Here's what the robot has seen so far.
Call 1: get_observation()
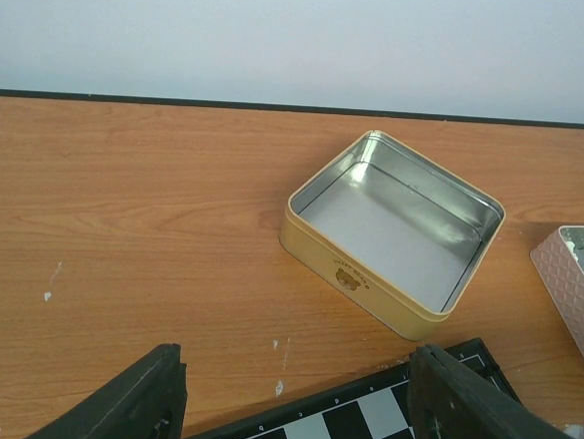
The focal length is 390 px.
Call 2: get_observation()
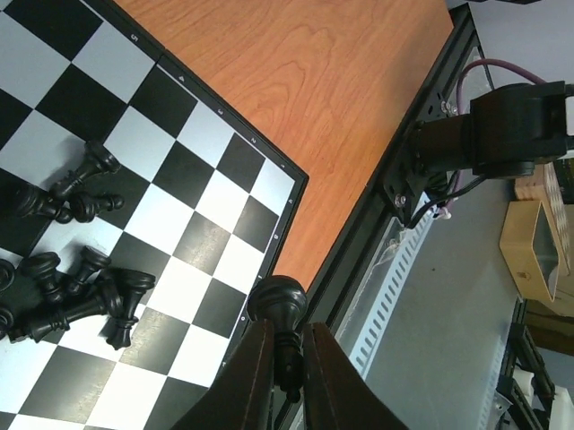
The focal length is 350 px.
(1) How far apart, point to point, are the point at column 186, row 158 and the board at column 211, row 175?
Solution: approx. 0.020 m
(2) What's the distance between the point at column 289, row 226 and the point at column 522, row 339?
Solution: approx. 0.576 m
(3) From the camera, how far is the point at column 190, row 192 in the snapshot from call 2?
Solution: approx. 0.219 m
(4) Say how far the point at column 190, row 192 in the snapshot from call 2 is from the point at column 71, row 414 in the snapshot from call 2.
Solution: approx. 0.131 m
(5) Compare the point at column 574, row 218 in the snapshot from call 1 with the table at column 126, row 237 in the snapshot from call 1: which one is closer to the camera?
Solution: the table at column 126, row 237 in the snapshot from call 1
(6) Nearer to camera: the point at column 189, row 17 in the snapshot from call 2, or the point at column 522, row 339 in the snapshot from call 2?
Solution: the point at column 189, row 17 in the snapshot from call 2
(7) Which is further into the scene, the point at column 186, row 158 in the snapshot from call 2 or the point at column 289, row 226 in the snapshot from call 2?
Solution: the point at column 289, row 226 in the snapshot from call 2
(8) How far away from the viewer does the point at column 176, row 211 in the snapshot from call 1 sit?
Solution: approx. 0.424 m
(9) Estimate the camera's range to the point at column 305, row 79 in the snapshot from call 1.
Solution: approx. 0.572 m
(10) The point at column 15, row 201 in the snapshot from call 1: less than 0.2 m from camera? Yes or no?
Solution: no
